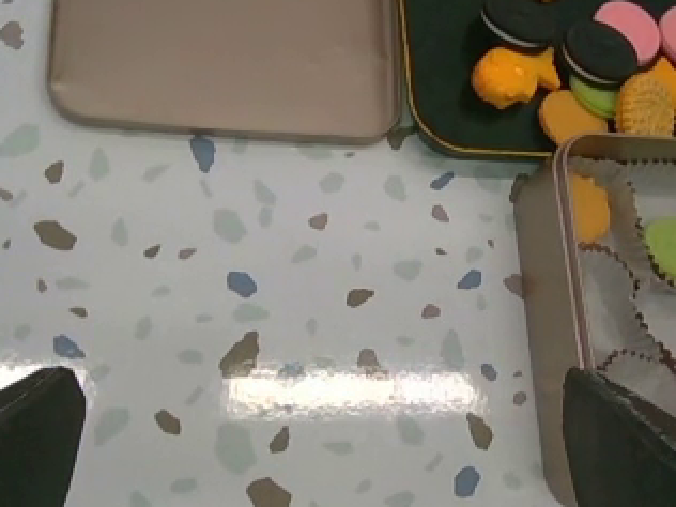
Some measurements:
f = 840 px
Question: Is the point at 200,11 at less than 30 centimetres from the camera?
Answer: Nope.

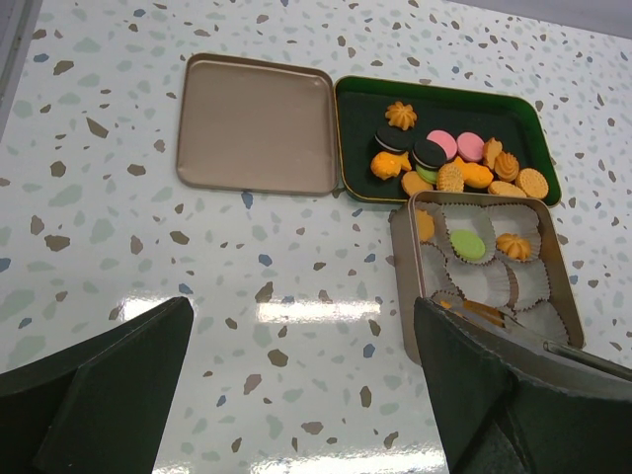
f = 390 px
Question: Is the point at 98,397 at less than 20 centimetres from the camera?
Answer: Yep.

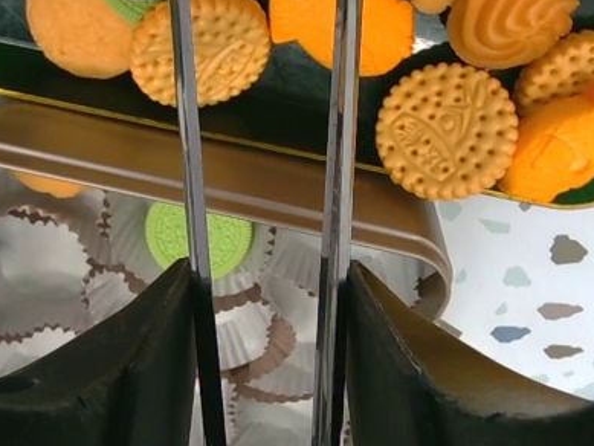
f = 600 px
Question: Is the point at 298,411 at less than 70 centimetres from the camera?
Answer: Yep.

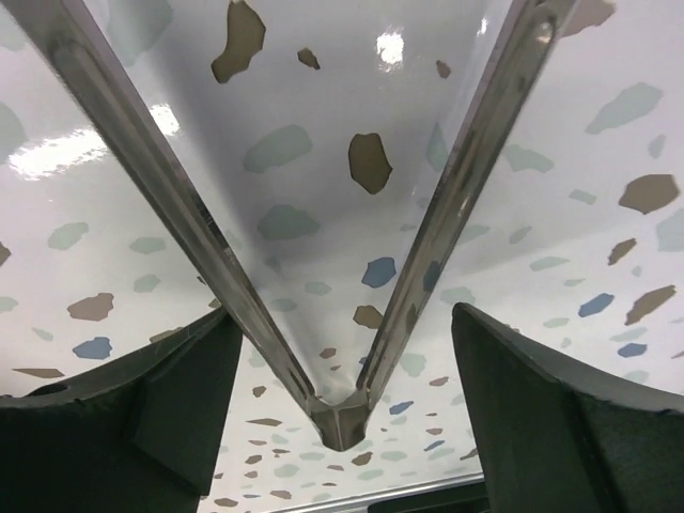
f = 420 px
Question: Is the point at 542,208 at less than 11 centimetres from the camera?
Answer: Nope.

